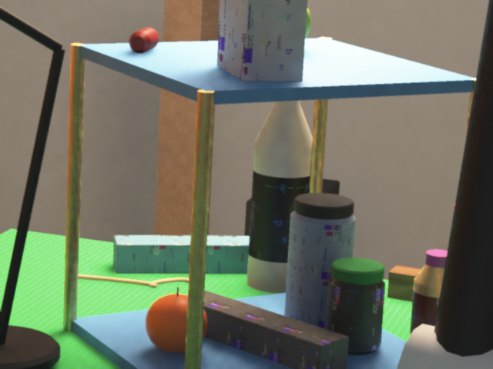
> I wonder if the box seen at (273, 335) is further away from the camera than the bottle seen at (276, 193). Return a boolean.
false
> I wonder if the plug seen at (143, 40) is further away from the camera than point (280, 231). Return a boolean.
false
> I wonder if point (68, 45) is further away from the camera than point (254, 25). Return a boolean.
true
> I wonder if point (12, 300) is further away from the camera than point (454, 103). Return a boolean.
false
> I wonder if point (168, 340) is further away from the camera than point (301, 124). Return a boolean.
false
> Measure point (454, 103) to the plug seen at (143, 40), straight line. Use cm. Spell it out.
three hundred fifty-one centimetres
